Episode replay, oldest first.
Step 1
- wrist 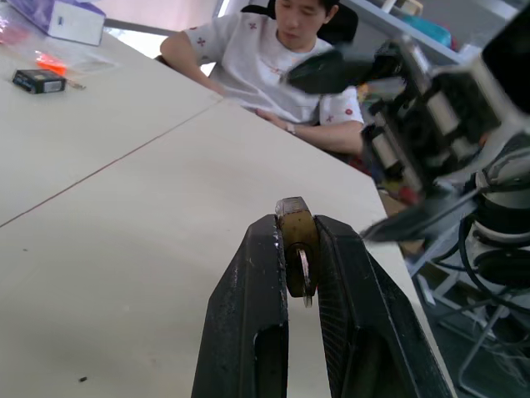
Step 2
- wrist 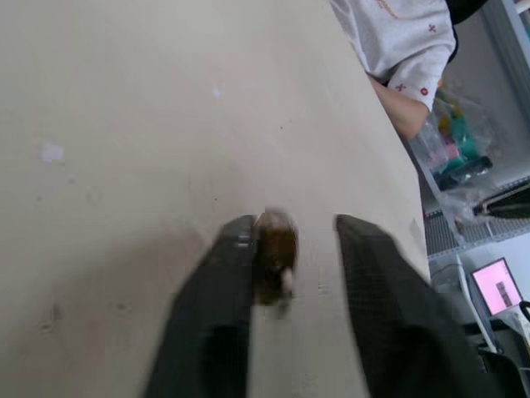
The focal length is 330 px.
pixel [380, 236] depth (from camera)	8.4 cm
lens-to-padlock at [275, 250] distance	10.2 cm
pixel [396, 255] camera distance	7.6 cm
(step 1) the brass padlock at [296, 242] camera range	8.9 cm
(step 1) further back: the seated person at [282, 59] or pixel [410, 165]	The seated person at [282, 59]
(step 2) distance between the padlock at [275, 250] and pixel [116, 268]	4.5 cm
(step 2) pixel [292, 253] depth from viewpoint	9.8 cm
